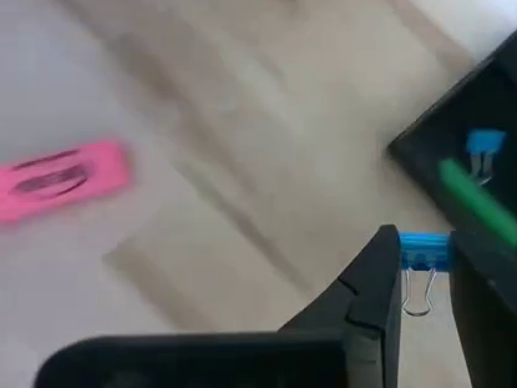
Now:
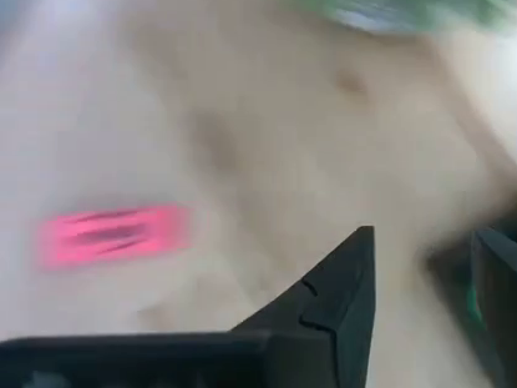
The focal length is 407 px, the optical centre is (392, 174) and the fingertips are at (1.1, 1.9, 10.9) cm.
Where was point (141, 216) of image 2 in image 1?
[82, 155]
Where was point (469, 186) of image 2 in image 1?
[416, 67]
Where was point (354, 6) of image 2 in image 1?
out of view
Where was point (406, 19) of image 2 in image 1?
out of view
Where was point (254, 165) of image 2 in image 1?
[191, 86]
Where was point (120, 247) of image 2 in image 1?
[65, 192]
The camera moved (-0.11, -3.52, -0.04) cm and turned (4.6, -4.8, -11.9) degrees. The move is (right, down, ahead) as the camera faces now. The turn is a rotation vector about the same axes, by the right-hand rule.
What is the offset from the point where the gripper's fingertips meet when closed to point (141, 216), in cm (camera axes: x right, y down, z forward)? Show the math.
Same point in image 1: (82, 155)
Lens distortion: small
Corrected for the turn = (82, 155) rotated by (-4.6, 4.8, 11.9) degrees = (141, 131)
Parallax in y = 131 - 216 = -85 px
Pixels from centre = 131 - 174 = -43 px
Depth = (focal length * move down - pixels from centre * move ahead) / parallax = (407 * (-3.52) - (-43) * (-0.04)) / (-85) = (-1432.64 - 1.72) / (-85) = -1434.36 / (-85) = 16.9 cm
Right of the camera: about -10.6 cm
Down from the camera: about 1.8 cm
From the fingertips = (right, down, depth) - fingertips = (-10.6, 1.8, 16.9) - (1.1, 1.9, 10.9) = (-11.7, -0.1, 6.0) cm
Between the fingers? no
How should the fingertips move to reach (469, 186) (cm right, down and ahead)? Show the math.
Same point in image 1: (416, 67)
Lens distortion: small
Corrected for the turn = (416, 67) rotated by (-4.6, 4.8, 11.9) degrees = (468, 111)
Parallax in y = 111 - 186 = -75 px
Pixels from centre = 111 - 174 = -63 px
Depth = (focal length * move down - pixels from centre * move ahead) / parallax = (407 * (-3.52) - (-63) * (-0.04)) / (-75) = (-1432.64 - 2.52) / (-75) = -1435.16 / (-75) = 19.1 cm
Right of the camera = (x - centre x) * depth / focal length = (469 - 392) * 19.1 / 407 = 3.6 cm
Down from the camera = (y - centre y) * depth / focal length = (186 - 174) * 19.1 / 407 = 0.6 cm
From the fingertips = (right, down, depth) - fingertips = (3.6, 0.6, 19.1) - (1.1, 1.9, 10.9) = (2.5, -1.3, 8.2) cm
Between the fingers? no
